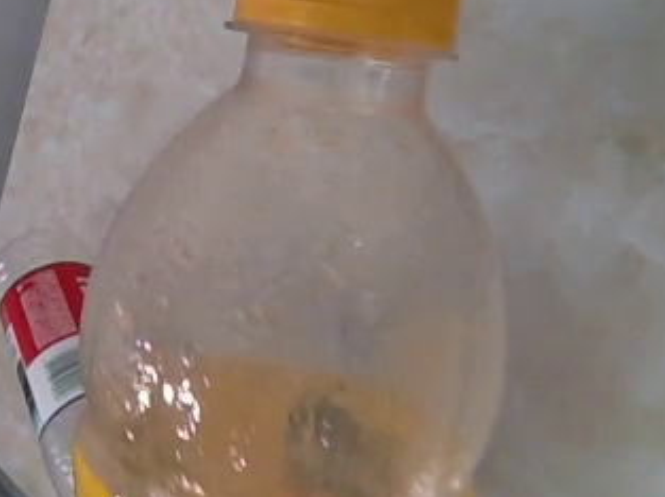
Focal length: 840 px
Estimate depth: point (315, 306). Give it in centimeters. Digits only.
11.3
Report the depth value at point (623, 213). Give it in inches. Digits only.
11.1
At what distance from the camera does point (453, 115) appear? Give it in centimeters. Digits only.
33.2
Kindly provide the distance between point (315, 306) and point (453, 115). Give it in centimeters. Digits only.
23.1
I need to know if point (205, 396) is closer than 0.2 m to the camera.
yes
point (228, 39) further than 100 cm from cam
no
